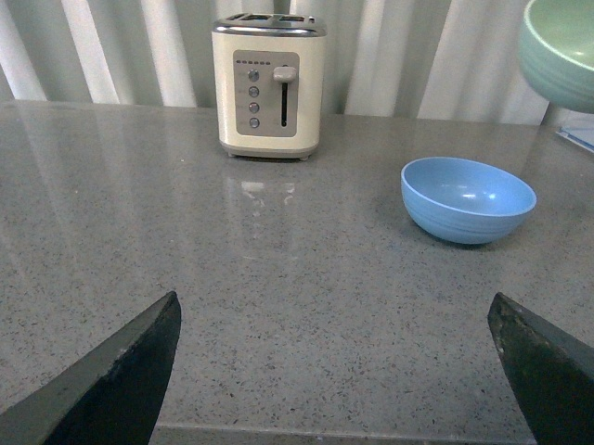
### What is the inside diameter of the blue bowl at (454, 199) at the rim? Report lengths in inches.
5.0

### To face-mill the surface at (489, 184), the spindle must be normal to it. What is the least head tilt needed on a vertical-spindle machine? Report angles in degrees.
76

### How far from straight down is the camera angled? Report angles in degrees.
59

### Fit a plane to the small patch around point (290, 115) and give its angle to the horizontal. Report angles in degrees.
85

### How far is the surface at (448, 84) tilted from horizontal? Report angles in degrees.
84

